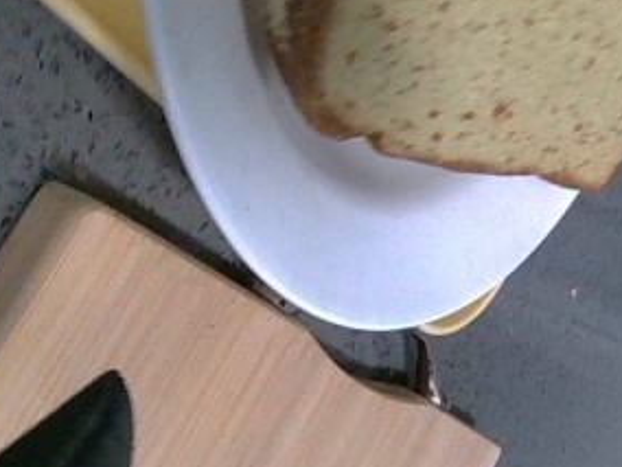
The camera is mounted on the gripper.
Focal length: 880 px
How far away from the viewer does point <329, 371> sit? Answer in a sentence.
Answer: I'd say 0.234 m.
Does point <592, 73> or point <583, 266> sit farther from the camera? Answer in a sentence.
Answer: My answer is point <583, 266>.
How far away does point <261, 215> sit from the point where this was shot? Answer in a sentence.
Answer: It's about 0.166 m away.
